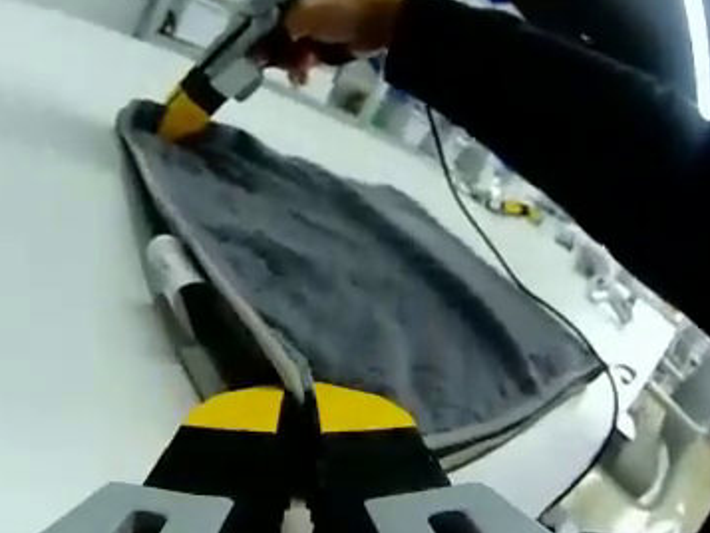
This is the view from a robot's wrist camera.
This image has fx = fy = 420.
Operator: The spot at pixel column 84, row 355 and the spot at pixel column 396, row 442: which is further from the camera?
Robot: the spot at pixel column 84, row 355
Operator: Estimate, in the real 3D scene, the distance from the spot at pixel column 44, row 362 to the spot at pixel column 309, row 297.
Robot: 4.7 inches
Operator: distance camera the spot at pixel column 470, row 323
Robot: 10.4 inches
Operator: Please determine whether the spot at pixel column 44, row 362 is closer to the camera than the spot at pixel column 309, row 297.
Robot: yes
